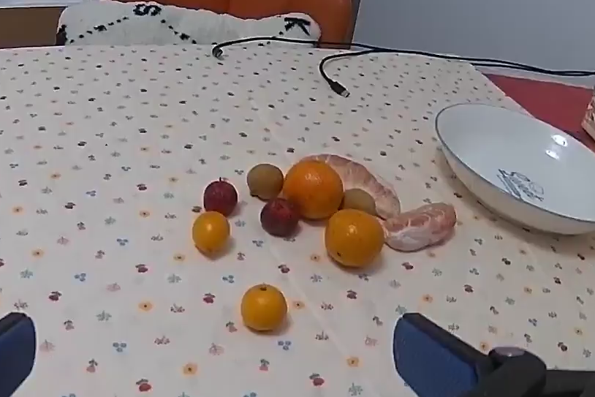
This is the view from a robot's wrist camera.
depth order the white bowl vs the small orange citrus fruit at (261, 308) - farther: The white bowl.
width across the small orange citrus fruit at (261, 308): 25 millimeters.
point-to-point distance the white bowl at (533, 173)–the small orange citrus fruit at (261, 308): 360 millimeters.
